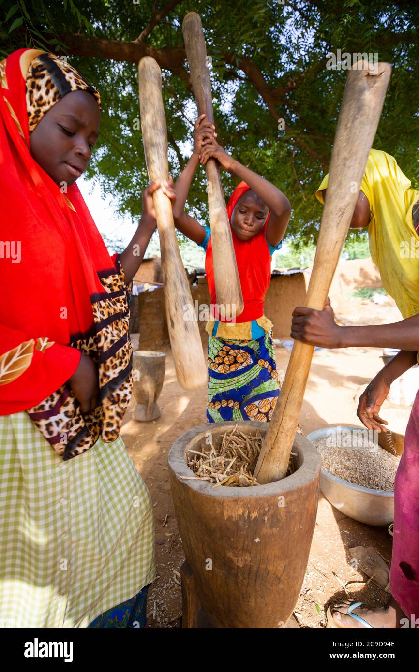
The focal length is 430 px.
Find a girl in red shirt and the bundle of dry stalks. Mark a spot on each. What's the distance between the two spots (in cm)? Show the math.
Girl in red shirt: at (254, 251), depth ≈ 156.3 cm
Bundle of dry stalks: at (229, 460), depth ≈ 115.1 cm
Difference in the image plane ≈ 65.2 cm
Depth difference = 156.3 - 115.1 = 41.2 cm
Straight-line distance = sqrt(difference in the image plane^2 + depth difference^2) = sqrt(65.2^2 + 41.2^2) = 77.1 cm
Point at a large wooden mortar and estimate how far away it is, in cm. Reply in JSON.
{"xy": [246, 534], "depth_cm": 94.7}
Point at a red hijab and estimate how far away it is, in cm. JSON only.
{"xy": [246, 265], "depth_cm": 157.3}
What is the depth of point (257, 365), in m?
1.57
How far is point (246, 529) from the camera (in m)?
0.95
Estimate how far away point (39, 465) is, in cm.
94.0
